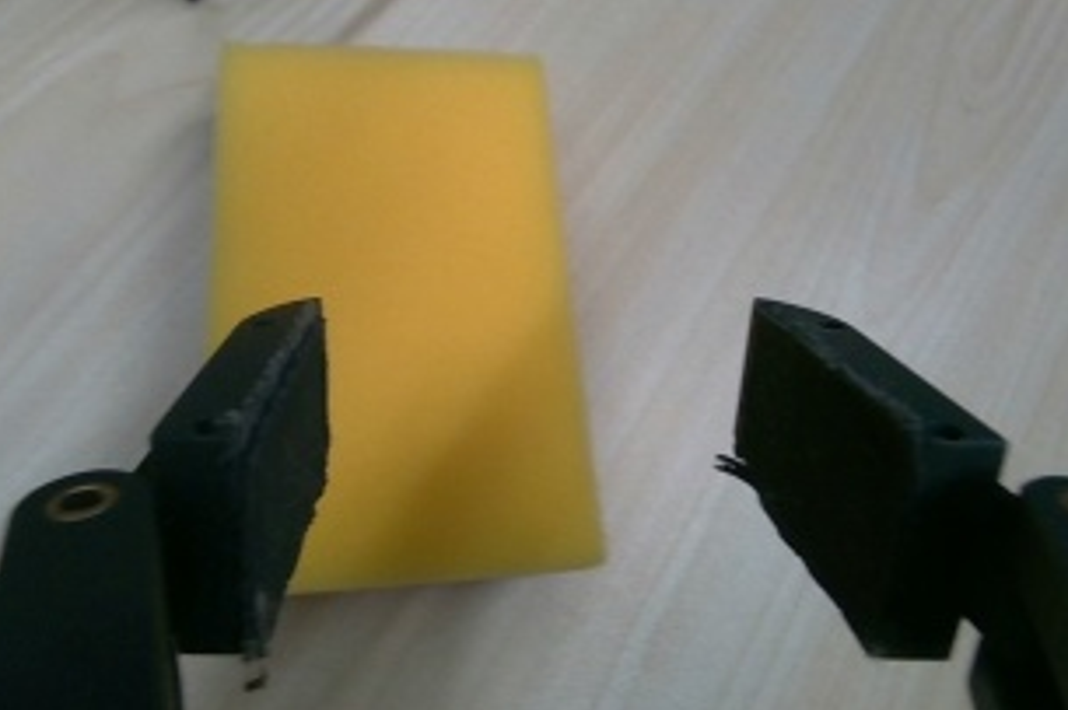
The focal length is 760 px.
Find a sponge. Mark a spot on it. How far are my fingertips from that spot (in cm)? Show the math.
Where the fingertips would meet: at (534, 355), depth ≈ 11.4 cm
Sponge: at (390, 211), depth ≈ 15.2 cm
Ahead = object depth - fingertip depth = 15.2 - 11.4 = 3.8 cm
Right of the fingertips ≈ -2.5 cm
Down from the fingertips ≈ -2.6 cm
Total distance = √(ahead² + right² + down²) = √(3.8² + (-2.5)² + (-2.6)²) = 5.2 cm
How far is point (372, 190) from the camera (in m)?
0.152
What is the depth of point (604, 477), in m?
0.171
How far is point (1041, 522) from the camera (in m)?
0.062
